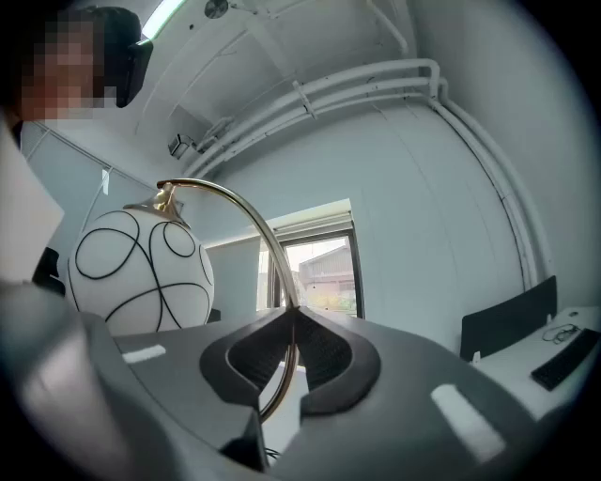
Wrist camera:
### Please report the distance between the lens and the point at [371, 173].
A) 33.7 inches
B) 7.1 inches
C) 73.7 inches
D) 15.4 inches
A

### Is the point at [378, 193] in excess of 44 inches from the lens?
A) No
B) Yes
A

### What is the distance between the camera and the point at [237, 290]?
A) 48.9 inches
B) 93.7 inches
A

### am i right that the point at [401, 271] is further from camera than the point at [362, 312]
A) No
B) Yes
A

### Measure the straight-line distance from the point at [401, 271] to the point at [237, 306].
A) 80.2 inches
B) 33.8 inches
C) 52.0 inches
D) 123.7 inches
C

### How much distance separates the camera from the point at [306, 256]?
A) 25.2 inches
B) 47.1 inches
B

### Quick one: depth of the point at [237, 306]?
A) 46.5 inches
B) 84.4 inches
A

